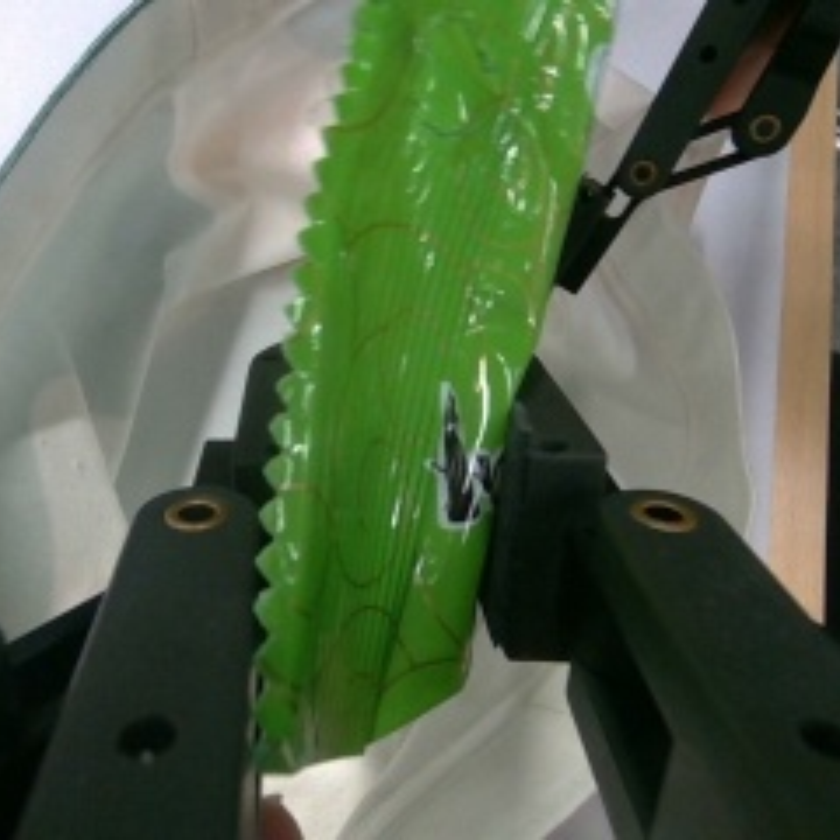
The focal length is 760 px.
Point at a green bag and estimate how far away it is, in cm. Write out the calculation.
Position in the image: (435, 264)
Opposite edges: (284, 350), (512, 403)
Size in pixels = sqrt((512 - 284)^2 + (403 - 350)^2) = 234 px
Actual size ≈ 2.7 cm
Depth = focal length * actual size / size in pixels = 760 * 2.7 / 234 = 8.8 cm
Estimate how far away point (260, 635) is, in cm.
6.7
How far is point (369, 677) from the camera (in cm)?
8.4
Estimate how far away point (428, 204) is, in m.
0.083
